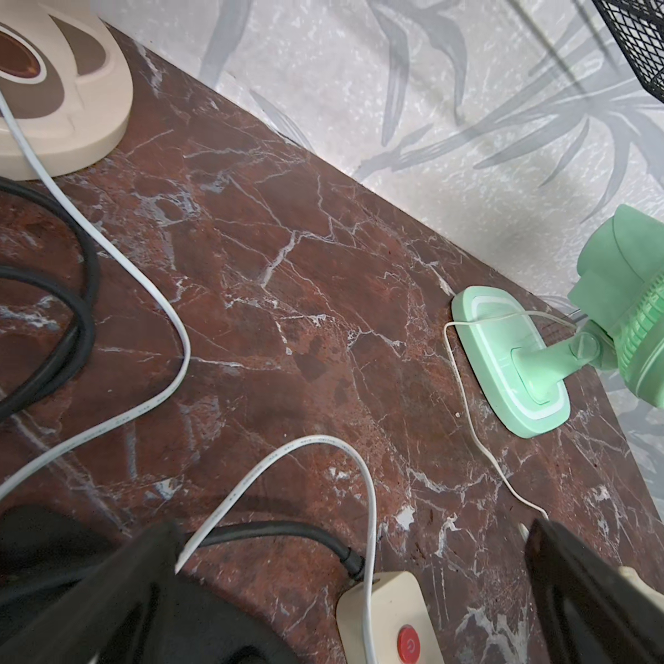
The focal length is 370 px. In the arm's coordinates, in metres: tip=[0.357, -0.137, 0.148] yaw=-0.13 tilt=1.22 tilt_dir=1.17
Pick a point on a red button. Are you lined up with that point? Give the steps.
Red button: pixel (408, 634)
Going straight down, the gripper lands at: (194, 587)
Offset right in the picture ~ 0.118 m
Offset up in the picture ~ -0.016 m
Picture right, in the arm's axes = (cos(yaw), sin(yaw)) = (cos(-0.13), sin(-0.13)) = (0.992, -0.130)
Picture up, in the arm's axes = (-sin(yaw), cos(yaw)) = (0.130, 0.992)
Move = offset right * picture right + offset up * picture up = 0.118 * (0.992, -0.130) + (-0.016) * (0.130, 0.992) = (0.115, -0.031) m
Target = tip + move = (0.357, -0.137) + (0.115, -0.031) = (0.472, -0.168) m
Length of the move = sqrt(0.115**2 + (-0.031)**2) = 0.119 m
Lined up (within 0.02 m)? 0.119 >= 0.02, so no
